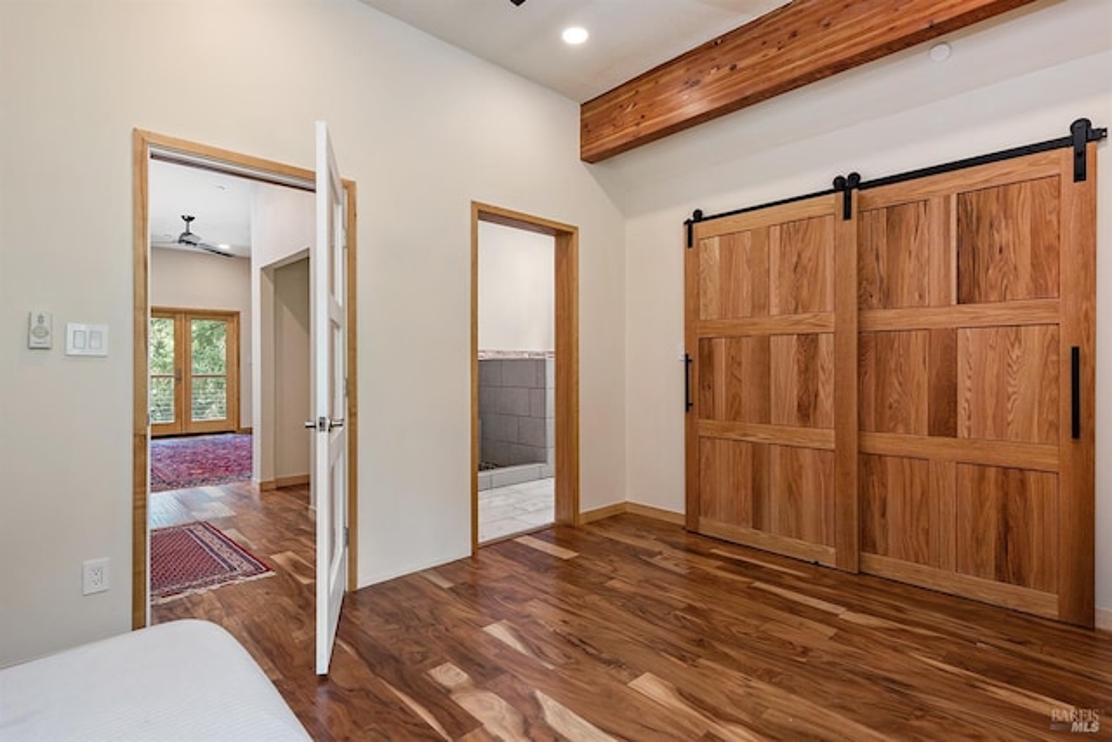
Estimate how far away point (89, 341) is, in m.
2.092
